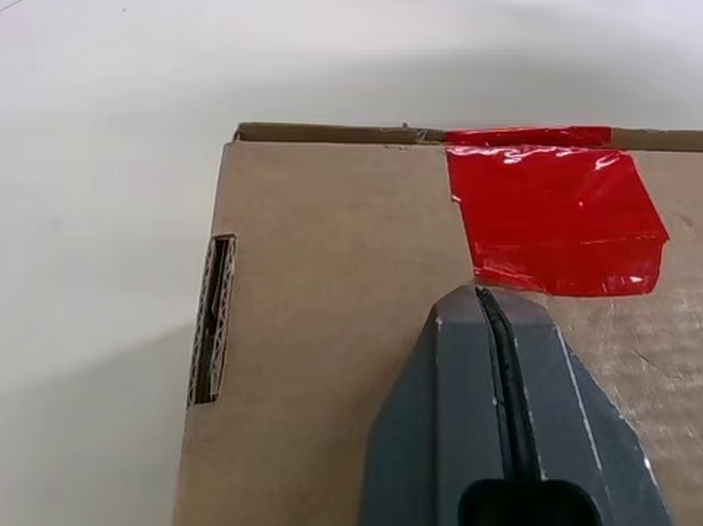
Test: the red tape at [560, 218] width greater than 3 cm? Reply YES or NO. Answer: YES
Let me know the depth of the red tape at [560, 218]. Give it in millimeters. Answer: Looks like 120 mm.
